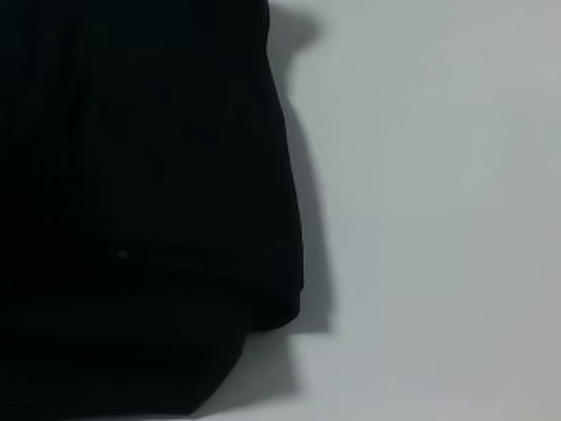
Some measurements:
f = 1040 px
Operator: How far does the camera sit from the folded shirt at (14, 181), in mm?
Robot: Approx. 432 millimeters
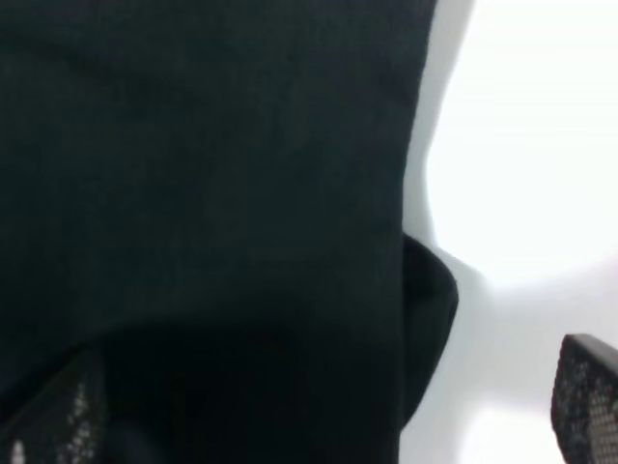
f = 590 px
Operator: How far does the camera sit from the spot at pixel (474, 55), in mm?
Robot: Approx. 141 millimeters
